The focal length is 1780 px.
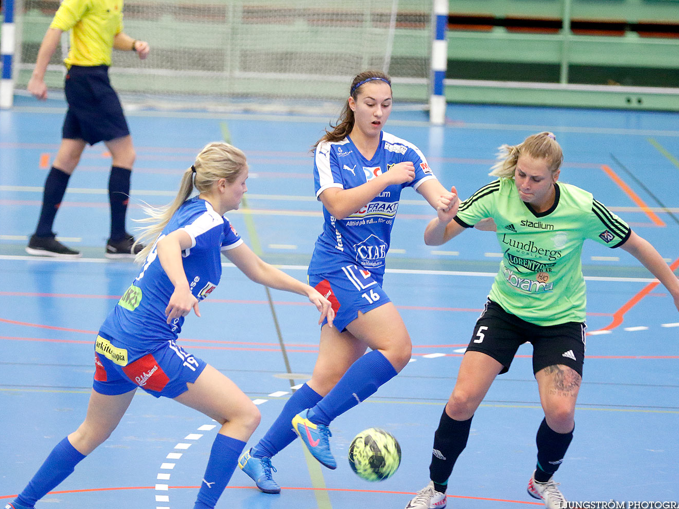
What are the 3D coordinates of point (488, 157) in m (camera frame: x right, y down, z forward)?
(1.95, -1.27, 23.27)

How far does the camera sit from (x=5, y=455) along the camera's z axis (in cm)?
813

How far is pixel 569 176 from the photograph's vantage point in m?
21.4

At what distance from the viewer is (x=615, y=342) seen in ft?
39.5

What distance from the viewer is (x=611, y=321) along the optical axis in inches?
507

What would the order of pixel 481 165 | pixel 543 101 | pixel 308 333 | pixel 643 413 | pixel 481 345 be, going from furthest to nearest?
pixel 543 101
pixel 481 165
pixel 308 333
pixel 643 413
pixel 481 345

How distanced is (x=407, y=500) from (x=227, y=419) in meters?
1.32

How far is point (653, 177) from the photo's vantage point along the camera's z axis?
21737mm

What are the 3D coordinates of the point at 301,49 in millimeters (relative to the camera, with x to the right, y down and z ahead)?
(-622, -3388, 29341)

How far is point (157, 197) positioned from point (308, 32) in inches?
469

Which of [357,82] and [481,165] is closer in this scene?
[357,82]

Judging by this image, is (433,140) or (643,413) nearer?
(643,413)

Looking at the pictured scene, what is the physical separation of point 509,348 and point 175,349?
157cm

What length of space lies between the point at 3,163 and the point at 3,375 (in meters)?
10.8

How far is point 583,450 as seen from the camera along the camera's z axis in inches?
346

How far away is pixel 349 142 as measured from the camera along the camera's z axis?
26.8 ft

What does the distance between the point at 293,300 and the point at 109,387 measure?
686cm

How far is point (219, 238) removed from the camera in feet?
22.3

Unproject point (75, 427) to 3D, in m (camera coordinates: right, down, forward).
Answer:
(-1.31, 0.86, 8.79)

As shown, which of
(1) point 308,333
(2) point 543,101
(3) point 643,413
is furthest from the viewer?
(2) point 543,101

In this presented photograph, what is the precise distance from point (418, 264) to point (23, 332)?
187 inches

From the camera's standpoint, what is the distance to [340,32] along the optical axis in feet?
96.5
